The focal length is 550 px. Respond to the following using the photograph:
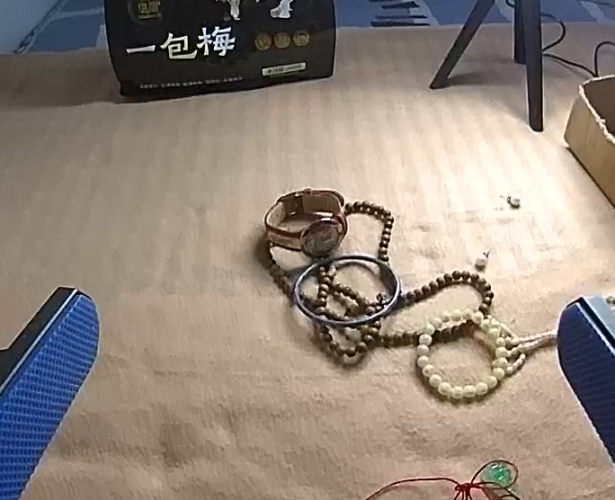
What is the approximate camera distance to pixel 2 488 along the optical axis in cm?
7.5

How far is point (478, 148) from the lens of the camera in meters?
0.480

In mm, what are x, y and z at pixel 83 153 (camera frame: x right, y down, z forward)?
(-213, -85, 491)

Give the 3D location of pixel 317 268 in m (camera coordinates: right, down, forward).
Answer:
(0.007, 0.013, 0.396)

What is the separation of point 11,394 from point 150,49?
497mm

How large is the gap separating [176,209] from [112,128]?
0.479ft

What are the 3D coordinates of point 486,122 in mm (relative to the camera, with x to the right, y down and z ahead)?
(175, -120, 510)

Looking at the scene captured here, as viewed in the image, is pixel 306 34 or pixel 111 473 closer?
pixel 111 473

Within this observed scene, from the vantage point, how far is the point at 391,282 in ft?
1.260

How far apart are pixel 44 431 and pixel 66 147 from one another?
0.467m

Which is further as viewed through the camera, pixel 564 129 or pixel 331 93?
pixel 331 93

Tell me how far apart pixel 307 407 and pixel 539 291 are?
179 millimetres

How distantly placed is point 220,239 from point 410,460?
0.215 metres

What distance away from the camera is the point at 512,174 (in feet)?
1.492

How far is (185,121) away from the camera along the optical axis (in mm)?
523

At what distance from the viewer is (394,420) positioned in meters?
0.313

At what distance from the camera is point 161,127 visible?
1.701 ft

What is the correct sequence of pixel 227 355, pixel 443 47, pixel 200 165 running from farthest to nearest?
pixel 443 47
pixel 200 165
pixel 227 355

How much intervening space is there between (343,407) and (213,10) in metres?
0.395

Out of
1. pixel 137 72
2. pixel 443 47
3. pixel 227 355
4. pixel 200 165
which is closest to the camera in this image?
pixel 227 355

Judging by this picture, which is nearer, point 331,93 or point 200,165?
point 200,165

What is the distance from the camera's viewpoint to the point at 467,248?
0.402 metres

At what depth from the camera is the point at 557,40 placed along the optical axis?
2.042ft
